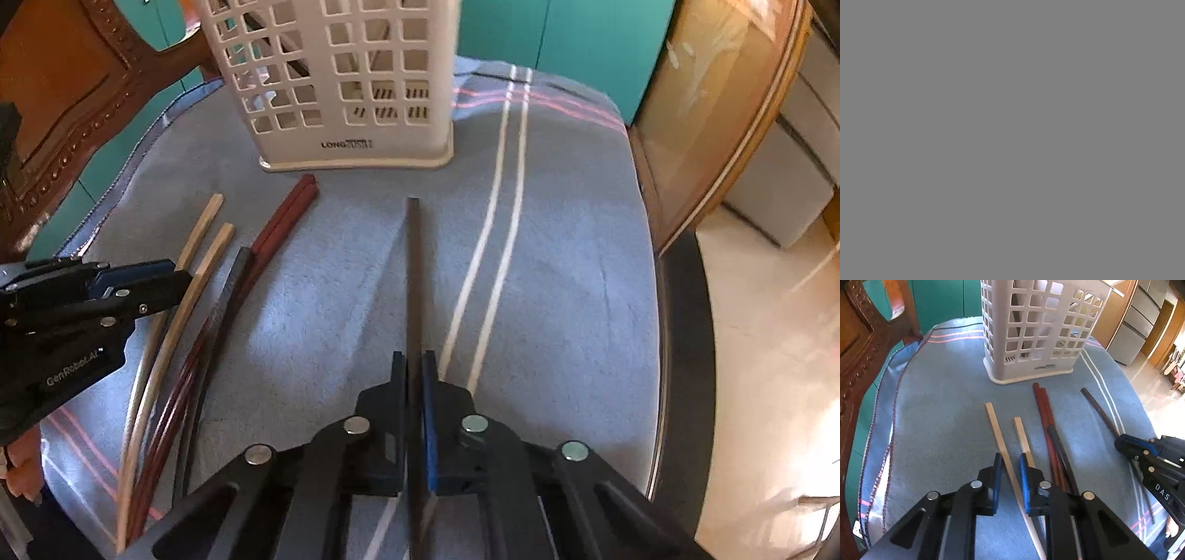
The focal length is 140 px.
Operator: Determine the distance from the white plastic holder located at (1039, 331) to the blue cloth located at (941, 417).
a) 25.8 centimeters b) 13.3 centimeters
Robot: b
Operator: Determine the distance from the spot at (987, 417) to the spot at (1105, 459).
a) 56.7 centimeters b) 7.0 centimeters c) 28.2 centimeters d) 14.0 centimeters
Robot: d
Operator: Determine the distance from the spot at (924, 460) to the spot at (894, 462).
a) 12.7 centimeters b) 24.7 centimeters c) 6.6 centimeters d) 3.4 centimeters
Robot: d
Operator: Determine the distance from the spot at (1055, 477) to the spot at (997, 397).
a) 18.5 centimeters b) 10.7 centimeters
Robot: b
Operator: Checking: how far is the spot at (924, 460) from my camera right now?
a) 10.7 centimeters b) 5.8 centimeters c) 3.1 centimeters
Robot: a
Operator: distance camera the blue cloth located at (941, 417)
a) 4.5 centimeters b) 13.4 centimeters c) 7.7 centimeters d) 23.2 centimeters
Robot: b
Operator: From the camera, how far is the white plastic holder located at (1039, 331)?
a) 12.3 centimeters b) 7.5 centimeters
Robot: a
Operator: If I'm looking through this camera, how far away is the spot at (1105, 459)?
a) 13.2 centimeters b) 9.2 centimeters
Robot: a
